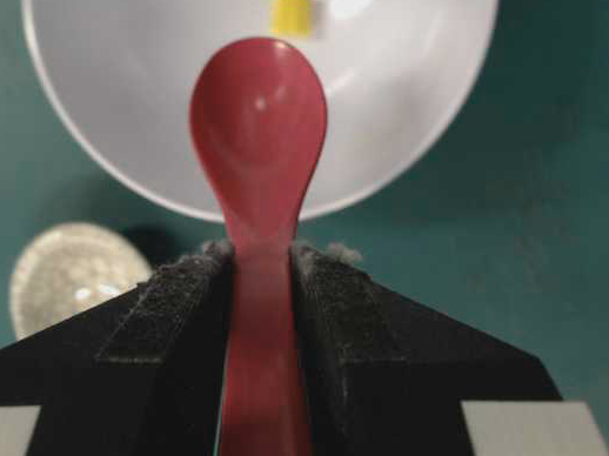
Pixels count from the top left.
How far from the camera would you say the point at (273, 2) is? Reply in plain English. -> Its depth is about 29.9 centimeters.
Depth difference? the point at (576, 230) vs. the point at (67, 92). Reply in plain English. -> 4.8 centimeters behind.
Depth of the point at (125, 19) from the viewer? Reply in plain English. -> Looks like 28.5 centimeters.
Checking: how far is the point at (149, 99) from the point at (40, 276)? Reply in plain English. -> ~8.7 centimeters
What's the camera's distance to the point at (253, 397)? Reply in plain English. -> 13.7 centimeters, roughly.
